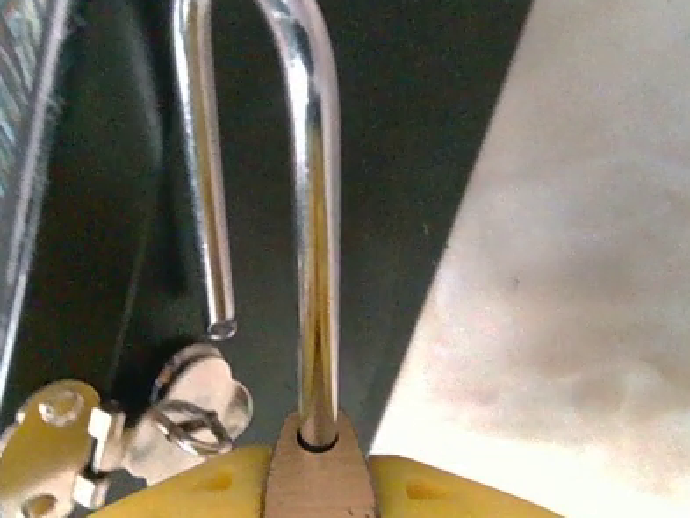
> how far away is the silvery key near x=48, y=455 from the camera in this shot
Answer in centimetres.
around 8.4 cm
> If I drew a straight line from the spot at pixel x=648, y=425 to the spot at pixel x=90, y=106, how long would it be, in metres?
around 0.097 m
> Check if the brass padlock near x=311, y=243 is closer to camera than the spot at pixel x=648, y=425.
yes
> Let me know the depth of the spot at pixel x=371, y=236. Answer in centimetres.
around 12.0 cm
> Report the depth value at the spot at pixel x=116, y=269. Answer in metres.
around 0.082 m
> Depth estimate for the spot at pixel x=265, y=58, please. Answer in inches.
around 3.4 in
